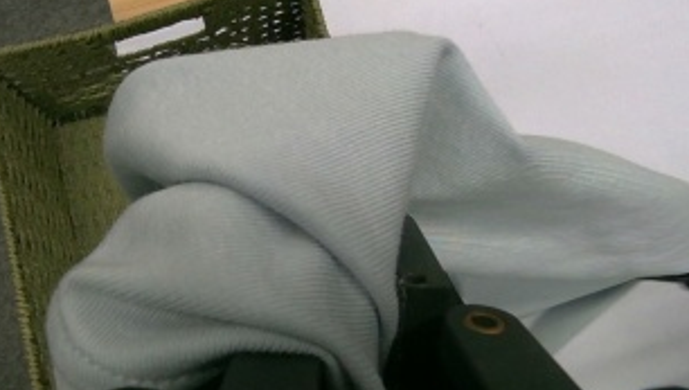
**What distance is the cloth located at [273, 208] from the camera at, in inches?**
Looking through the camera, the cloth located at [273, 208] is about 2.8 in away.

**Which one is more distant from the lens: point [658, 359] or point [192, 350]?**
In terms of distance to the camera, between point [658, 359] and point [192, 350] the larger belongs to point [658, 359].

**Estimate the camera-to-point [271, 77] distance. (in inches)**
Point [271, 77] is at a depth of 3.2 in.

